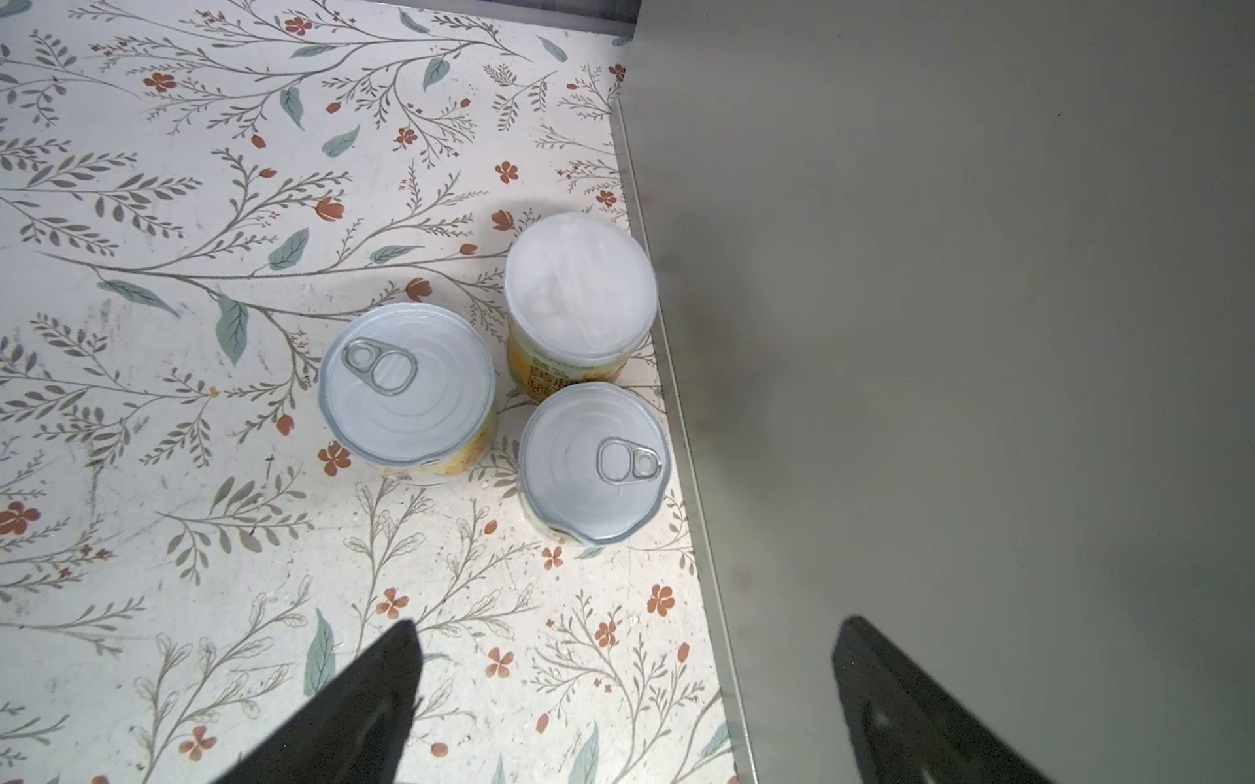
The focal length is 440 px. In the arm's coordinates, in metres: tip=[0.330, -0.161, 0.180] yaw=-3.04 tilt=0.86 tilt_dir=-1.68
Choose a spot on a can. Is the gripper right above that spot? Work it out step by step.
Can: at (407, 385)
Going straight down, the gripper lands at: (553, 602)
Gap right in the image ≈ -0.076 m
Gap up in the image ≈ 0.090 m
Image right, in the arm's axes = (cos(yaw), sin(yaw)) = (cos(-3.04), sin(-3.04)) = (-0.995, -0.101)
Image up, in the arm's axes = (-sin(yaw), cos(yaw)) = (0.101, -0.995)
Move = gap right × image right + gap up × image up = -0.076 × (-0.995, -0.101) + 0.090 × (0.101, -0.995) = (0.085, -0.082) m
Goal = tip + move = (0.330, -0.161) + (0.085, -0.082) = (0.415, -0.243) m
Distance to move = √(0.085² + (-0.082)²) = 0.118 m
Lined up (within 0.02 m)? 0.118 ≥ 0.02, so no
